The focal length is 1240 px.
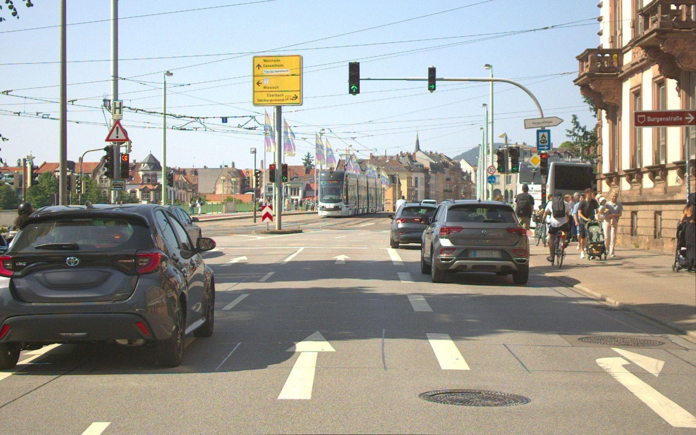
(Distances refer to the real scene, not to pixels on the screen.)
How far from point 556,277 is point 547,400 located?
15.4 m

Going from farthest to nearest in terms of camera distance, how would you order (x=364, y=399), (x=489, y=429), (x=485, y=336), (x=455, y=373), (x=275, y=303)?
(x=275, y=303) > (x=485, y=336) > (x=455, y=373) > (x=364, y=399) > (x=489, y=429)

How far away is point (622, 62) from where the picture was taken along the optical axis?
40.0 m

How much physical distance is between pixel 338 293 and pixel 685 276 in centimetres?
766

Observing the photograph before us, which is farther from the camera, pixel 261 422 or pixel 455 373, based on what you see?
pixel 455 373

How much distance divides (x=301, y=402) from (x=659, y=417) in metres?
2.57

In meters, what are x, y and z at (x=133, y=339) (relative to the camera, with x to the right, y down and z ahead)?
(-1.75, 1.04, 10.26)

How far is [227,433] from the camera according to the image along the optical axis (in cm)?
795

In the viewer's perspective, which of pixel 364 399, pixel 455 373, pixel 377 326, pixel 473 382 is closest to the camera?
pixel 364 399

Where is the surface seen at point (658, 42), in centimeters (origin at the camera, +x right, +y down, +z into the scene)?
(806, -437, 3205)

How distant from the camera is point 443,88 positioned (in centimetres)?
4383

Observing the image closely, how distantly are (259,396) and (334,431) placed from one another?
1544 mm

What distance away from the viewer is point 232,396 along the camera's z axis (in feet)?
30.8

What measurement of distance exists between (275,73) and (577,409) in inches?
1936

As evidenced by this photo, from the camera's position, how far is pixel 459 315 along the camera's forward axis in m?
16.2

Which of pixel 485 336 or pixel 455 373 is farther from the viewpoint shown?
pixel 485 336

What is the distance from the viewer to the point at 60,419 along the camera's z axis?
27.8 feet

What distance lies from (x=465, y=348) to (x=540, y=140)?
3195cm

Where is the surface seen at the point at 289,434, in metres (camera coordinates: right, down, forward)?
(-0.36, 1.39, 7.88)

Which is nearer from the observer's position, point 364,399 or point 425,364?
point 364,399

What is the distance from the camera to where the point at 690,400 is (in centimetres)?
972

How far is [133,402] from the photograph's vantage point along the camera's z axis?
919 cm

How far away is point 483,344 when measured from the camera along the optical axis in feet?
42.8
